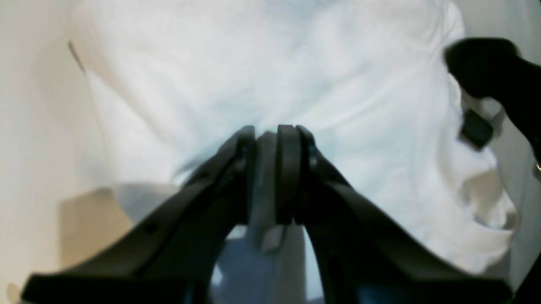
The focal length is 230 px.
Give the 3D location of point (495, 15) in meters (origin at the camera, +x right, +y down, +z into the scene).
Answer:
(0.230, -0.145, 0.234)

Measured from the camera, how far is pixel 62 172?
0.321 feet

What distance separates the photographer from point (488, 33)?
22.8 cm

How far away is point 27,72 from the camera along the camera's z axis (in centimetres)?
9.3

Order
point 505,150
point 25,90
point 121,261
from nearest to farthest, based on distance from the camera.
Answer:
1. point 121,261
2. point 25,90
3. point 505,150

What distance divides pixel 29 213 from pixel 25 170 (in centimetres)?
1.8

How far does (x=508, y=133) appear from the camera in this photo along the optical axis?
0.772 ft

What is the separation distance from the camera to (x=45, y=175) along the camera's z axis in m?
0.095

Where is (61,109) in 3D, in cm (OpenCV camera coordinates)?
(-9.2, -1.9, 9.8)

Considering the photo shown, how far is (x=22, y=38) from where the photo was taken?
0.305ft

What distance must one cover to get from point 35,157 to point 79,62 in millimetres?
44

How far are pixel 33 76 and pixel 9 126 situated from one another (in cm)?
2.2

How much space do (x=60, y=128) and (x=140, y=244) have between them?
0.265ft

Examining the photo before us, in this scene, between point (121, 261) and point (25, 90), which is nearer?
point (121, 261)

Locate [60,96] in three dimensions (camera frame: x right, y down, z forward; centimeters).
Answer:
(-9.3, -2.5, 9.8)

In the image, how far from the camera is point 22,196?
0.091 meters

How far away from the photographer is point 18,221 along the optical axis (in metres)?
0.090

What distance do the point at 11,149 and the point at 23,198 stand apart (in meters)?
0.020

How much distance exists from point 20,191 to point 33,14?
75 millimetres

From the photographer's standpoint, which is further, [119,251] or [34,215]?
[34,215]

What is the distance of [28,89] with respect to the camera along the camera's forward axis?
93 millimetres

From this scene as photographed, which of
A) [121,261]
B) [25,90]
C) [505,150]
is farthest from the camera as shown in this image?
[505,150]

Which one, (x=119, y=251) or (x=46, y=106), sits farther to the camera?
(x=46, y=106)
